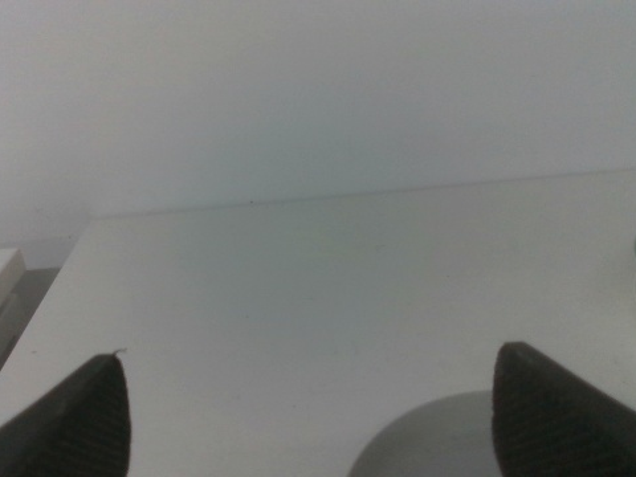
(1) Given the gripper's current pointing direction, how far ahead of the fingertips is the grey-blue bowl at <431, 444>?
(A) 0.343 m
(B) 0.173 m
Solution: B
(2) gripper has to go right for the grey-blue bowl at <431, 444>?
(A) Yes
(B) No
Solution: A
